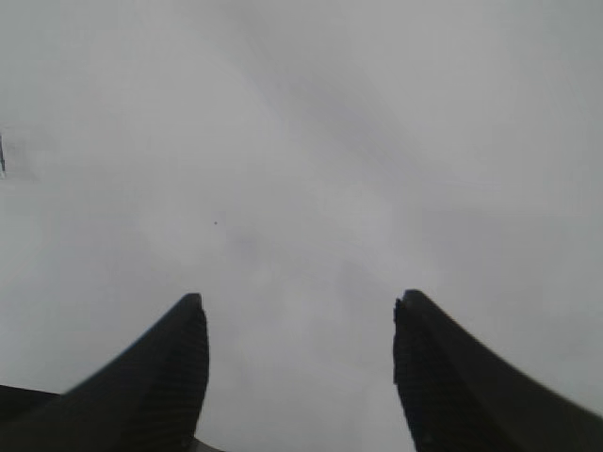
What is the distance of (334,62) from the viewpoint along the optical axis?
239mm

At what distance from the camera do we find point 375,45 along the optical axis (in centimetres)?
23.7

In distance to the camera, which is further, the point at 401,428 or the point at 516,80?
the point at 401,428

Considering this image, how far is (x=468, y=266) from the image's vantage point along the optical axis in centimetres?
26.4

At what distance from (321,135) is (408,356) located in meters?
0.161

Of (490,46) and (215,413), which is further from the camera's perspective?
(215,413)

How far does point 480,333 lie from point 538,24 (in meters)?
0.172

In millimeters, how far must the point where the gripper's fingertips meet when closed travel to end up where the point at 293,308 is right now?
153

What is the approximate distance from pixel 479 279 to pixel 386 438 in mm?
116

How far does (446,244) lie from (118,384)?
0.215 metres

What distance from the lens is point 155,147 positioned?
0.818 ft

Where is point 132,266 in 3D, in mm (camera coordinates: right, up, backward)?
(-98, -33, -265)

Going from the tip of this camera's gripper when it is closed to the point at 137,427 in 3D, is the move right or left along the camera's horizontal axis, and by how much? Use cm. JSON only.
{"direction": "left", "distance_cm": 2.4}

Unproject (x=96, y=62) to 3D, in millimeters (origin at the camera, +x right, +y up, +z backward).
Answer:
(-106, 75, -239)

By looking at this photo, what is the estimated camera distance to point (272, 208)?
10.11 inches

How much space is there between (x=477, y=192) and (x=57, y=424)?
23.2 centimetres

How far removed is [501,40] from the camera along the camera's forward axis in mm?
237

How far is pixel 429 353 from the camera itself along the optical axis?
3.62 inches

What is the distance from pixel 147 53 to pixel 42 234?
0.385ft

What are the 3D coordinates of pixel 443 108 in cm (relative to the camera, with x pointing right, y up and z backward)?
(7.3, 5.3, -24.4)

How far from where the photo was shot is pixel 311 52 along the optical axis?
0.238m

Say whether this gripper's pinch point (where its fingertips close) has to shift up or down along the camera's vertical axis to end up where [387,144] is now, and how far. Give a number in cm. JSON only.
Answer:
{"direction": "up", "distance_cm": 6.0}

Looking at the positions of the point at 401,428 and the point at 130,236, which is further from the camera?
the point at 401,428

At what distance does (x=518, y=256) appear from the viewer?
263mm

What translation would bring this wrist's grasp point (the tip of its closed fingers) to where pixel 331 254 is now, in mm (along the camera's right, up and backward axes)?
(17, -1, -142)
